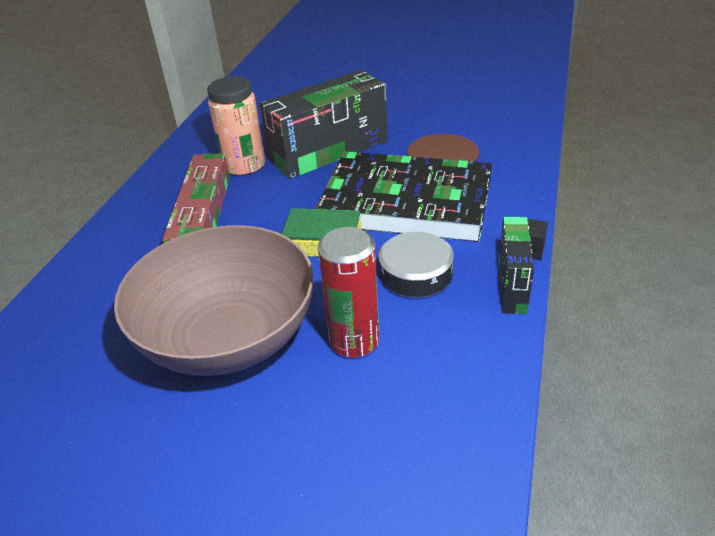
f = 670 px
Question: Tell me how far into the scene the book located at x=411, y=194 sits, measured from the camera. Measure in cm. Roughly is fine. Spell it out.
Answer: Eighty-five centimetres

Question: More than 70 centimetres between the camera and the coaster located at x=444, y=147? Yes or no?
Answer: Yes

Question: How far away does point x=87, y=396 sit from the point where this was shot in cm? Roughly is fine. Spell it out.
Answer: Sixty-six centimetres

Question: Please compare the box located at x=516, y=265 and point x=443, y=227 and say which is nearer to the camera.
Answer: The box located at x=516, y=265

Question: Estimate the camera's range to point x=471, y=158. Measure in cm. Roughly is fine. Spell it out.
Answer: Ninety-six centimetres

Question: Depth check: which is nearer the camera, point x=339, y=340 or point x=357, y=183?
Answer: Point x=339, y=340

